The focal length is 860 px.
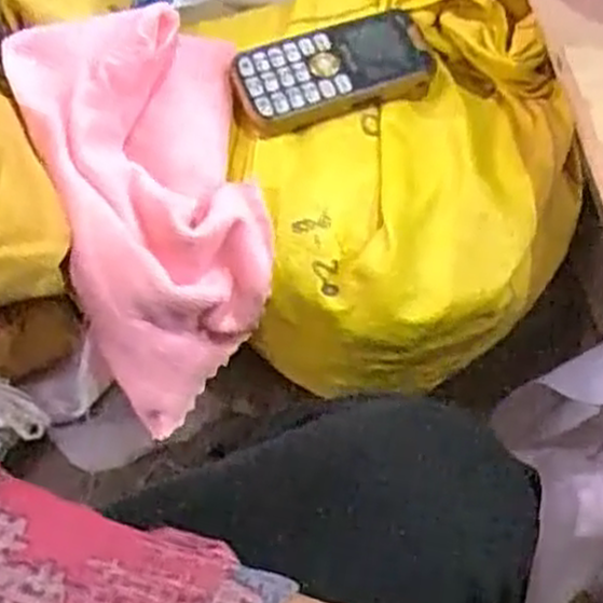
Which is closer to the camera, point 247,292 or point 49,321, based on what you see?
point 247,292

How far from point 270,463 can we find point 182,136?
272 millimetres

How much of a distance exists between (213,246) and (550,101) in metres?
0.257

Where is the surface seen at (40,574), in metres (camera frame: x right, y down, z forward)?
(-0.098, 0.102, 0.328)

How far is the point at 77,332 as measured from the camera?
2.033ft

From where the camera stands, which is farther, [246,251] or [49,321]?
[49,321]

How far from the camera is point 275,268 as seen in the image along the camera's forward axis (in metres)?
0.518

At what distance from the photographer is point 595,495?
601mm

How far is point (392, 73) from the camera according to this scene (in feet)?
1.761

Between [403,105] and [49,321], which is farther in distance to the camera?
[49,321]

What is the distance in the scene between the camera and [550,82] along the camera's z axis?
1.853 feet

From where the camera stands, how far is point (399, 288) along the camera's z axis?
0.508m

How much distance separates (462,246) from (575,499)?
0.224 meters

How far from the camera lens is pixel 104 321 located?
507 millimetres

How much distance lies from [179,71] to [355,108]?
110 millimetres

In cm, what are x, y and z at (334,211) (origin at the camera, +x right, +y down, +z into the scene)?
(2.1, -5.4, 51.6)

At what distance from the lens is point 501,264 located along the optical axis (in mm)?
509

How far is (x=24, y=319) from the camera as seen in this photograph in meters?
0.607

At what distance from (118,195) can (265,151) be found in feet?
0.319

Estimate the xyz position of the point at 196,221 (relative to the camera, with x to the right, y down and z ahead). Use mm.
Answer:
(-61, -47, 510)

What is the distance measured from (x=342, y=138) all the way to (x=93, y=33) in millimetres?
160
